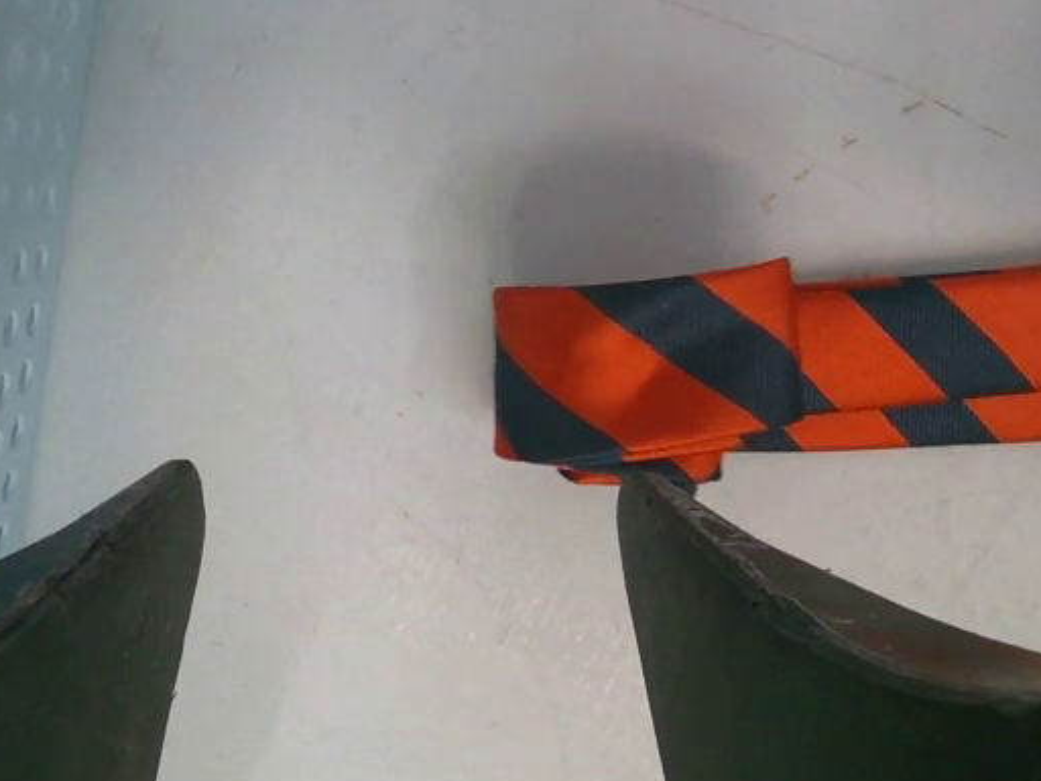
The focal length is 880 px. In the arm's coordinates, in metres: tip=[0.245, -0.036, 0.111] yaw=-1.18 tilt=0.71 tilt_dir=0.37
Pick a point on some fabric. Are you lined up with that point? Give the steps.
Fabric: pixel (659, 373)
Going straight down, the gripper lands at: (400, 390)
Offset right in the image ~ 0.062 m
Offset up in the image ~ 0.010 m
Image right, in the arm's axes = (cos(yaw), sin(yaw)) = (cos(-1.18), sin(-1.18)) = (0.381, -0.925)
Image up, in the arm's axes = (-sin(yaw), cos(yaw)) = (0.925, 0.381)
Move = offset right * image right + offset up * image up = 0.062 * (0.381, -0.925) + 0.010 * (0.925, 0.381) = (0.033, -0.054) m
Goal = tip + move = (0.245, -0.036) + (0.033, -0.054) = (0.278, -0.090) m
Length of the move = sqrt(0.033**2 + (-0.054)**2) = 0.063 m
Lined up (within 0.02 m)? 0.063 >= 0.02, so no
